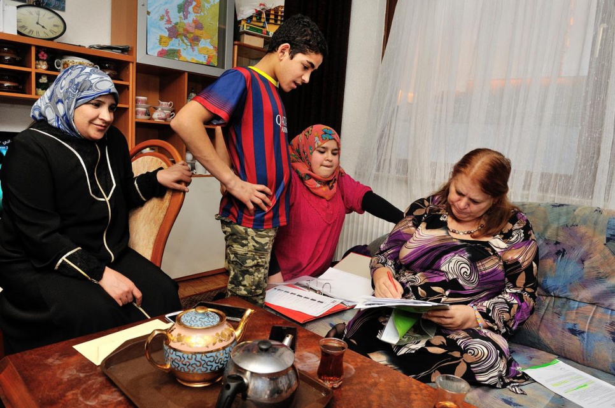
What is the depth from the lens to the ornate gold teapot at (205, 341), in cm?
77.6
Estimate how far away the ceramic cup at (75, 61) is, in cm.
233.8
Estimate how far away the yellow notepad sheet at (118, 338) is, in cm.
98.9
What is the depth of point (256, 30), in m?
3.12
